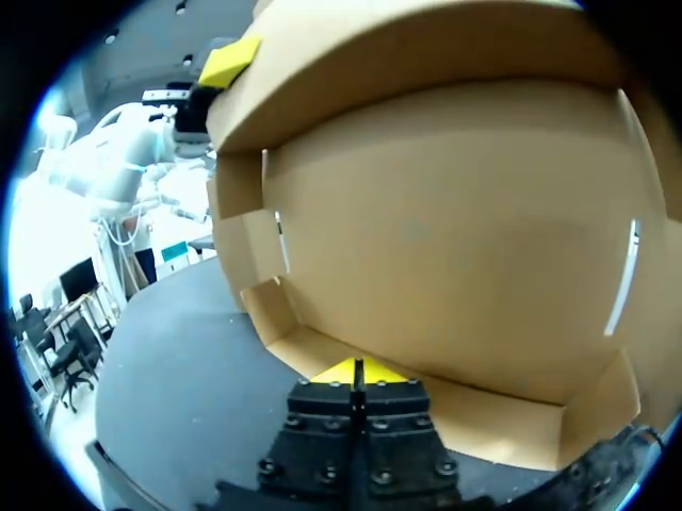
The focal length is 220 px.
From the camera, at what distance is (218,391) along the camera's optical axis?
0.356 feet

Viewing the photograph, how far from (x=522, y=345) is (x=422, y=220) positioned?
6.9 cm

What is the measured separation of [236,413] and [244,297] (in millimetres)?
81

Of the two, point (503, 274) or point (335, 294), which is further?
point (335, 294)

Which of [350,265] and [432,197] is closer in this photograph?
[432,197]

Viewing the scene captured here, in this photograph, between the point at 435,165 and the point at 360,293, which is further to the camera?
the point at 360,293

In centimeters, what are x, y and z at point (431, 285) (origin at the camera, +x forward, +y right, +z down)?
(9.4, 3.2, 0.5)

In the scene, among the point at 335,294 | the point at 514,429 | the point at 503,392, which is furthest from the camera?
the point at 335,294

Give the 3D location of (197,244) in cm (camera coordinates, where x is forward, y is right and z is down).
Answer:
(131.9, -116.2, -21.4)

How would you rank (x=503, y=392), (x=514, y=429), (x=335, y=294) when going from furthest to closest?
(x=335, y=294) > (x=503, y=392) > (x=514, y=429)

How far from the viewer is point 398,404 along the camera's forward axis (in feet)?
0.228

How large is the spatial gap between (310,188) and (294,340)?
4.23 inches

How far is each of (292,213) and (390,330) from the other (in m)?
0.095

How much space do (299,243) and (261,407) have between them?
10.5cm

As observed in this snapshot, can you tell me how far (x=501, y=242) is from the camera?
6.8 cm

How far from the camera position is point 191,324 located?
0.637ft

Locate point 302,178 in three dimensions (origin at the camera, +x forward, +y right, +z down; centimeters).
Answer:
(12.4, -3.3, -5.8)

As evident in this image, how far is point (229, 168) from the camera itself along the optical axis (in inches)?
5.12

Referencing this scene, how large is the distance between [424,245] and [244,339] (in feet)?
0.521

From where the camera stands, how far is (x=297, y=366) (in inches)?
5.09

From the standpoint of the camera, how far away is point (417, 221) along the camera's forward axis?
0.088m

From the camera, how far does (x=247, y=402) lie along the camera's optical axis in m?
0.102

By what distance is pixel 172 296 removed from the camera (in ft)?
0.944
